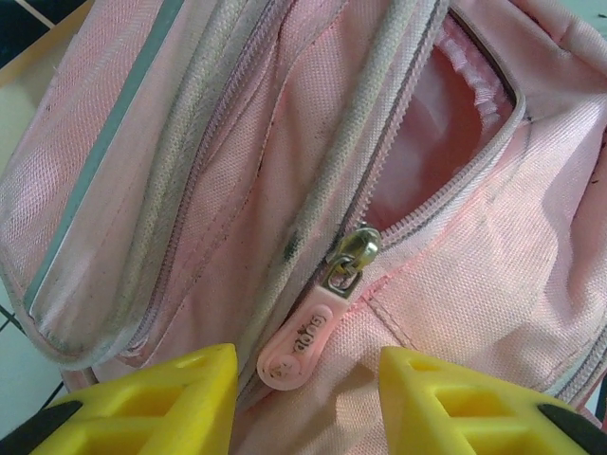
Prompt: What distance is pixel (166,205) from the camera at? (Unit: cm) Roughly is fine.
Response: Pixel (166,205) sits about 12 centimetres away.

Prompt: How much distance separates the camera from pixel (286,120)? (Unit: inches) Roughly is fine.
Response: 5 inches or so.

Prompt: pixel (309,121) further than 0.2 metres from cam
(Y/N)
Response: N

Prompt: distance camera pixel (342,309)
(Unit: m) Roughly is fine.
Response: That's 0.10 metres.

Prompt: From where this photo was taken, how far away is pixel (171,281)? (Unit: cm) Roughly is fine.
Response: Roughly 12 centimetres from the viewpoint.

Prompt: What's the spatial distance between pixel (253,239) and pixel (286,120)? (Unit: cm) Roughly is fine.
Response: About 4 centimetres.

